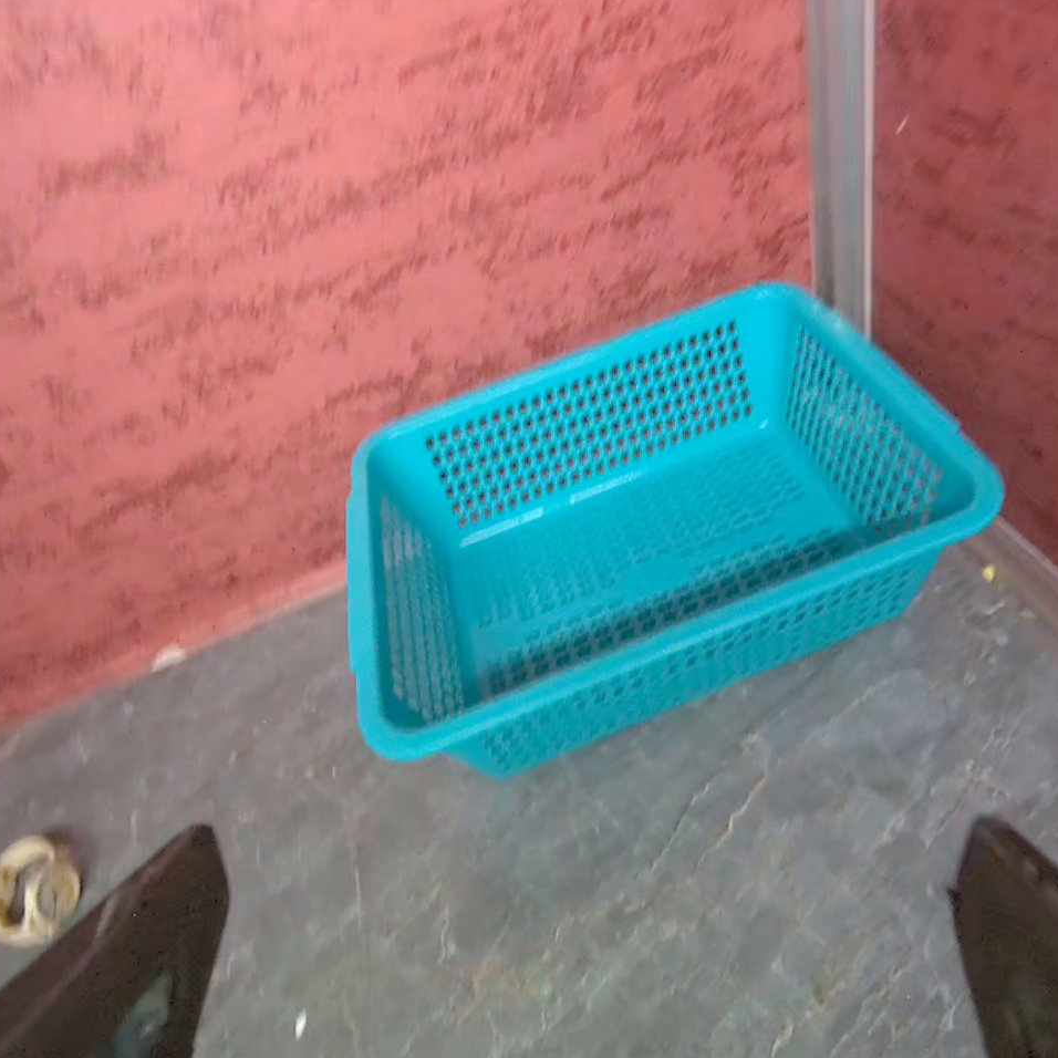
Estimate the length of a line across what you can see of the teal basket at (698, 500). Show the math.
Real size ≈ 35.6 cm
Edges: (351, 642), (934, 402)
Size in the image = sqrt((934 - 351)^2 + (642 - 402)^2) = 630 px
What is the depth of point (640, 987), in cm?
35.6
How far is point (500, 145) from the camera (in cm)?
48.7
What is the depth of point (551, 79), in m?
0.476
